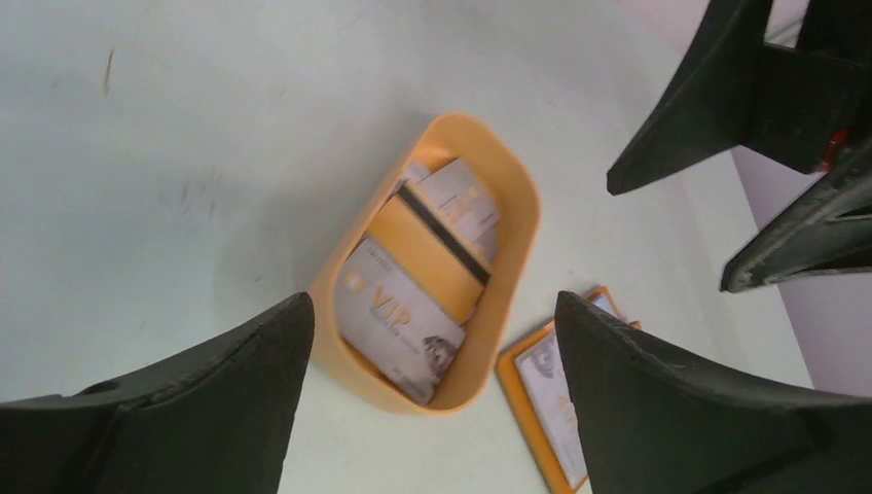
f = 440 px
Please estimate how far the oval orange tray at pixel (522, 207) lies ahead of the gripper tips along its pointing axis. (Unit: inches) 5.7
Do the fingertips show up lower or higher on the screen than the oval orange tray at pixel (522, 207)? lower
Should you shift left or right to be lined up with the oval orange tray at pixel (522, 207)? right
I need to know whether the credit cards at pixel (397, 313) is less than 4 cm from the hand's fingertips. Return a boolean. false
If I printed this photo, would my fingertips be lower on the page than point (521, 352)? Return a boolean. false
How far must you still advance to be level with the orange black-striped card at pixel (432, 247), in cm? 9.7
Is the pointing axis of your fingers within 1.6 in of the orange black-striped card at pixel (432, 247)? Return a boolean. false
